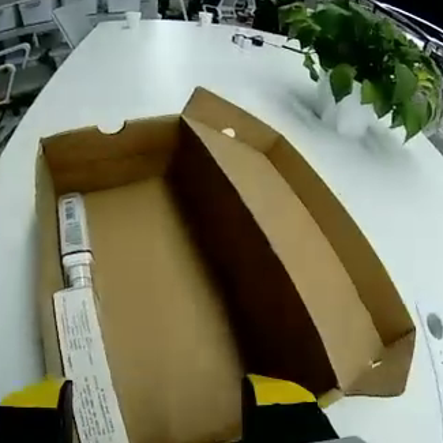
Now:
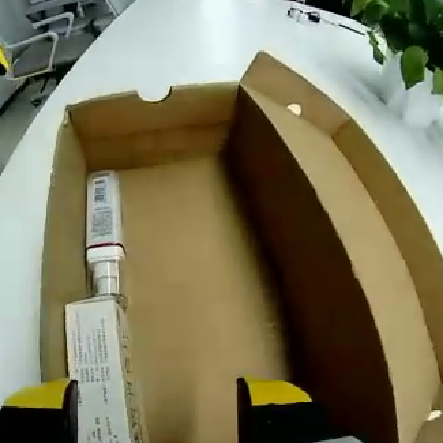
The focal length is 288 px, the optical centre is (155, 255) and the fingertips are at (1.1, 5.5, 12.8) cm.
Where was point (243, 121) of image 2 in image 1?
[184, 147]
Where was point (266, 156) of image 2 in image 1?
[204, 175]
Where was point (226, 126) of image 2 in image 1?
[171, 151]
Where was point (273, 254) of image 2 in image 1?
[216, 256]
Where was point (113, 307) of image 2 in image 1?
[91, 294]
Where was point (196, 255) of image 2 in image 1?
[151, 258]
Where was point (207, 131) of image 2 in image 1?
[156, 157]
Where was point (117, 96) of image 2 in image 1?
[82, 130]
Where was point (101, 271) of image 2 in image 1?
[76, 273]
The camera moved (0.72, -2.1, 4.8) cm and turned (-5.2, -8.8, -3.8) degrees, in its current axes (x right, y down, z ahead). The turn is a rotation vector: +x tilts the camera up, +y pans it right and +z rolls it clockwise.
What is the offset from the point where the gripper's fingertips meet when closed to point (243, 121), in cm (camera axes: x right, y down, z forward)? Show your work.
In image 1: (184, 147)
Lens distortion: too large to triangulate
Estimated depth ~ 21.9 cm
Right of the camera ~ 7.5 cm
Down from the camera ~ -11.4 cm
Offset = (right, down, depth) - fingertips = (7.5, -11.4, 21.9) - (1.1, 5.5, 12.8) = (6.4, -16.9, 9.1) cm
Between the fingers? no
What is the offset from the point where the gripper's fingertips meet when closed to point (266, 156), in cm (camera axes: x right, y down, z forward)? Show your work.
In image 1: (204, 175)
Lens distortion: too large to triangulate
Estimated depth ~ 19.6 cm
Right of the camera ~ 8.3 cm
Down from the camera ~ -7.5 cm
Offset = (right, down, depth) - fingertips = (8.3, -7.5, 19.6) - (1.1, 5.5, 12.8) = (7.2, -13.0, 6.8) cm
Between the fingers? no
